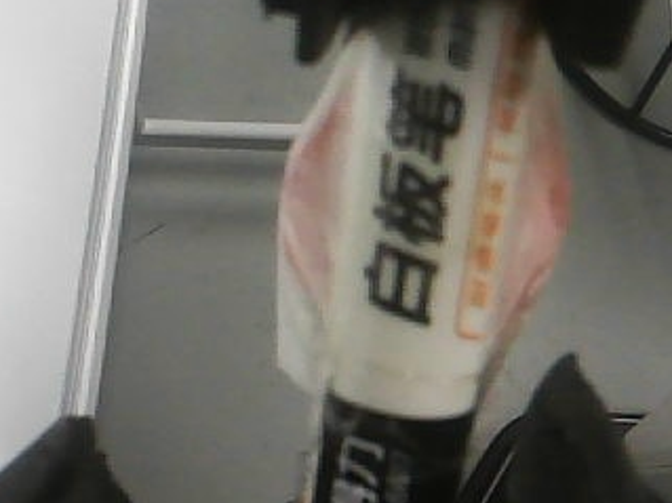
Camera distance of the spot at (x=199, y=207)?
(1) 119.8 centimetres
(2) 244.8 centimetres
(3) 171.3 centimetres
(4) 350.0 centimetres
(1)
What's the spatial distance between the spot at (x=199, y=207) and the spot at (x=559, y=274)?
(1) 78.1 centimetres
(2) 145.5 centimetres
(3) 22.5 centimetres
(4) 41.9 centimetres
(4)
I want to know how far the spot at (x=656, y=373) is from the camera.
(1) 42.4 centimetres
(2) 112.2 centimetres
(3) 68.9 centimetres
(2)
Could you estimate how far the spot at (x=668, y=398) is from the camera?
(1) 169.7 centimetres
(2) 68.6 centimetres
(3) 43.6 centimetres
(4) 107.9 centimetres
(4)
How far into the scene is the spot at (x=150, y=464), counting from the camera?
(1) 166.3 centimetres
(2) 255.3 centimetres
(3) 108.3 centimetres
(3)
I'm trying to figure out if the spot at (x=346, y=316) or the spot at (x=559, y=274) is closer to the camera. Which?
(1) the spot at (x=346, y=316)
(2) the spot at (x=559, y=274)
(1)
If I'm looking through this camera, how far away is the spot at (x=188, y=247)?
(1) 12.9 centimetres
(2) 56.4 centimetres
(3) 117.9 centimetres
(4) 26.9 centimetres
(3)
